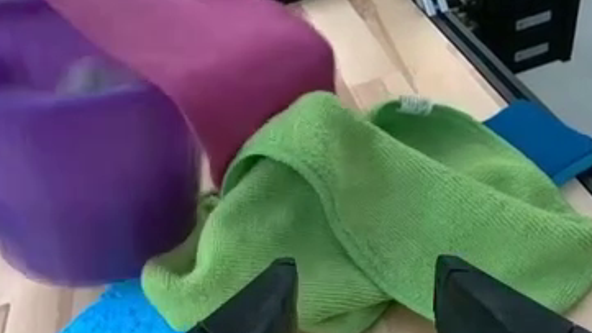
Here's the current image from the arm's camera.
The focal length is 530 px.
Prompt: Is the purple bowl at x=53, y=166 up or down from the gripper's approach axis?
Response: down

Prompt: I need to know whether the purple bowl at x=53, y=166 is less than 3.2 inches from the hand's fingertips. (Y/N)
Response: N

